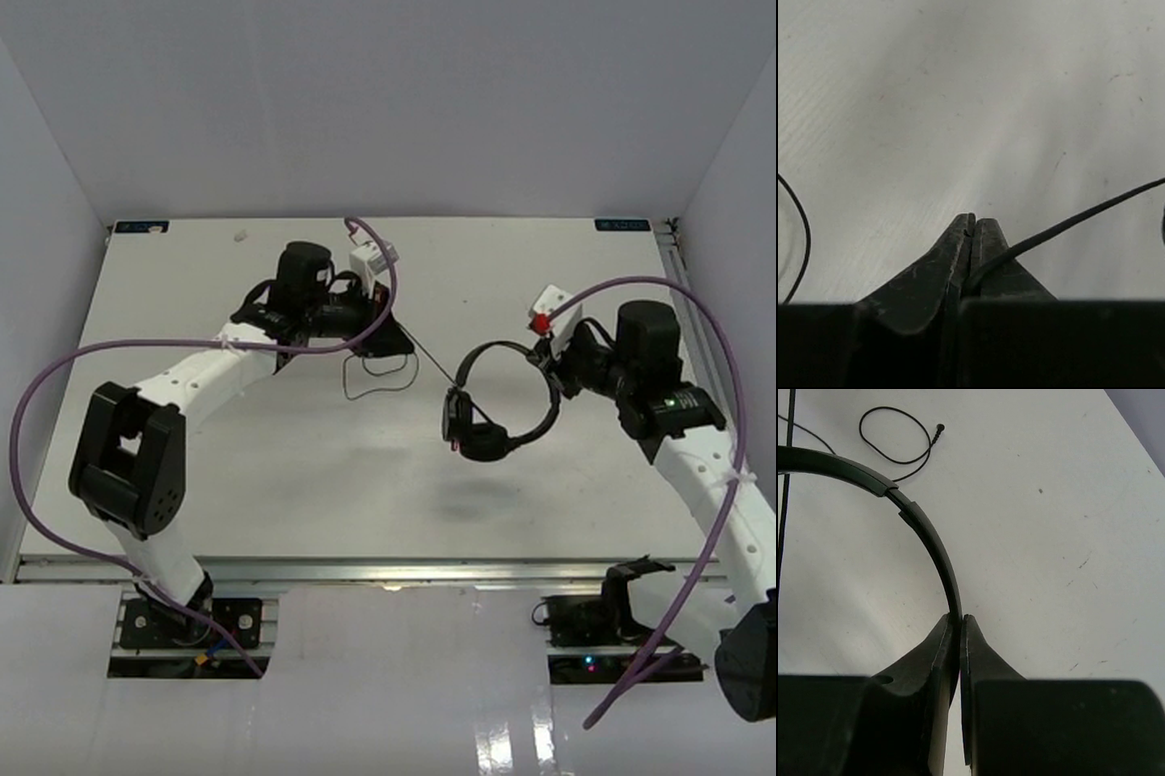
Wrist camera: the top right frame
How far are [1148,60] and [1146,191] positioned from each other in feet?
0.447

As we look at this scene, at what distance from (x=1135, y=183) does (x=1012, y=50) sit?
6.39 inches

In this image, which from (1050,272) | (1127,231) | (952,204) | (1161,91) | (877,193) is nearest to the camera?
(877,193)

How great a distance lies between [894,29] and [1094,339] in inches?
13.24

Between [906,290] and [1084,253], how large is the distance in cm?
31.5

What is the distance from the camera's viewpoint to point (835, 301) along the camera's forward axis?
291mm

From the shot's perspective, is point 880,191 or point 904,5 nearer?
point 880,191

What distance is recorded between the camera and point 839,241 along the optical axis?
0.298 meters

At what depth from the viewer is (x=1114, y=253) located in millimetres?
399

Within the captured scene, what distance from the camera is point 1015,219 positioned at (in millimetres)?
360

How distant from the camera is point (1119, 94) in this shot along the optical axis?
1.422 ft

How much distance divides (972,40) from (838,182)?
0.508 ft

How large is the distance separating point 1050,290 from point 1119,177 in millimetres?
125

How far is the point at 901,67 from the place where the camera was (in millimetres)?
336

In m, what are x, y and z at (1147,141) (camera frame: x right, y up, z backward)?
(0.166, 0.049, -0.441)

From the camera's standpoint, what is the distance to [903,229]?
318 millimetres

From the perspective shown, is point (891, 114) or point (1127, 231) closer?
point (891, 114)

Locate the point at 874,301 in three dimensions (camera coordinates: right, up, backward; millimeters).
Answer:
(-17, -18, -83)

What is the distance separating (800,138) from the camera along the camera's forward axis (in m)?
0.296

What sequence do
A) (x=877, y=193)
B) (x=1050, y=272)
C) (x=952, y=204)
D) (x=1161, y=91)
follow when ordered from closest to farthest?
(x=877, y=193) < (x=952, y=204) < (x=1050, y=272) < (x=1161, y=91)

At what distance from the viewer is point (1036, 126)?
0.383 meters

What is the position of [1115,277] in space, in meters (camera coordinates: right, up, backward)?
(0.121, -0.070, -0.396)

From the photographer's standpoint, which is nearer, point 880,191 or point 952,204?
point 880,191
